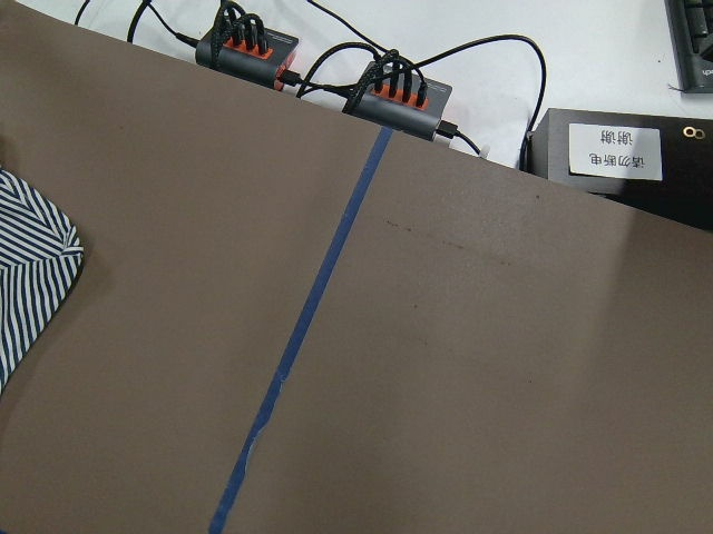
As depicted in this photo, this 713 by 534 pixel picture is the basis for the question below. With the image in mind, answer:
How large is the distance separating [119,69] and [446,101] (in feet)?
1.012

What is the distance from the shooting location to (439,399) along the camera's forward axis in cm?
38.1

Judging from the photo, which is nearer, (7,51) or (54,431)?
(54,431)

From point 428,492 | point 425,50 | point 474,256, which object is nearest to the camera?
point 428,492

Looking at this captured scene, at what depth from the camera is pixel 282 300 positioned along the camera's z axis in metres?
0.403

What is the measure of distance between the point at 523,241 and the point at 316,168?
0.177m

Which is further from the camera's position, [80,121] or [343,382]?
[80,121]

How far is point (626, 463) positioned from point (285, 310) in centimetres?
27.1

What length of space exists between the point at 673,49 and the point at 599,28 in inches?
3.17

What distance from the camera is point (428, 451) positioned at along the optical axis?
14.67 inches

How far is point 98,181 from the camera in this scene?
0.434 m

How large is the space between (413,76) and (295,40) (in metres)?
0.138

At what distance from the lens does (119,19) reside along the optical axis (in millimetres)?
581

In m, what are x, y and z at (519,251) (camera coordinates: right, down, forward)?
(0.127, -0.010, 0.405)

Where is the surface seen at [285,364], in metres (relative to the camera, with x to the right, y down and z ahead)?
(-0.055, 0.075, 0.391)

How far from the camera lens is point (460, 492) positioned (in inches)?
14.37

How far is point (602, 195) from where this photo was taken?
45.1 cm

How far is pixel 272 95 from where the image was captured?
0.446 m

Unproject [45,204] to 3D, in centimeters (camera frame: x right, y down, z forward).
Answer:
(-26.0, -5.1, 42.7)

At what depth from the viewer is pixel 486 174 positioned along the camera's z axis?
421 millimetres

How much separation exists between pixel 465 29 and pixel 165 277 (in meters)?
0.415

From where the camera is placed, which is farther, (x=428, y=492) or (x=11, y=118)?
(x=11, y=118)

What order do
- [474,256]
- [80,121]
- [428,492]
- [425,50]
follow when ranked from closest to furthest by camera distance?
[428,492], [474,256], [80,121], [425,50]
